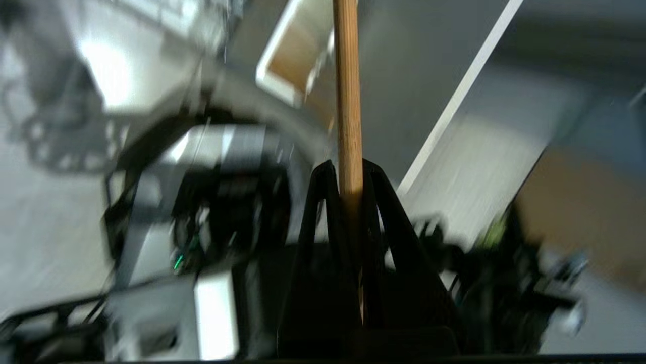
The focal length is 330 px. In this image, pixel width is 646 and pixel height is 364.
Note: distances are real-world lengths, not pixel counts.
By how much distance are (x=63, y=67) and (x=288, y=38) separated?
2.081 ft

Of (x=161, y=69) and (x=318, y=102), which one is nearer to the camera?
(x=318, y=102)

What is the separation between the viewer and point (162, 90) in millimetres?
861

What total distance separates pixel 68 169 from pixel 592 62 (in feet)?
3.870

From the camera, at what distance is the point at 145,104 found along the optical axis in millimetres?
856

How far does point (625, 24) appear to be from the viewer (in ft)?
1.652

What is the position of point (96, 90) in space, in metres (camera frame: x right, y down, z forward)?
(-0.540, -0.238, 0.790)

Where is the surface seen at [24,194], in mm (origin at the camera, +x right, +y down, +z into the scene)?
(-762, 12, 848)

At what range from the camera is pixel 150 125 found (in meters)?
0.885

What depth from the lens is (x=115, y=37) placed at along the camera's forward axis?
0.765 meters

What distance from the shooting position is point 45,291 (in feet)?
3.243

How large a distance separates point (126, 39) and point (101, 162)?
33.2 cm

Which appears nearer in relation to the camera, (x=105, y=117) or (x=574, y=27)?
(x=574, y=27)

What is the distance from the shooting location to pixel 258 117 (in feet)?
3.363

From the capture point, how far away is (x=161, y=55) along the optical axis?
826 mm

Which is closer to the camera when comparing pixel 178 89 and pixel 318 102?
pixel 318 102

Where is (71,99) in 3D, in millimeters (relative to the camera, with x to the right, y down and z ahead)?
(-586, -211, 772)

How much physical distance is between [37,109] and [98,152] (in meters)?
0.161

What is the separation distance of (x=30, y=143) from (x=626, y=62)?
1223 millimetres

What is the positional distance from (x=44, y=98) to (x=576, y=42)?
3.575 ft

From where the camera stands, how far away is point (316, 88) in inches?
17.74
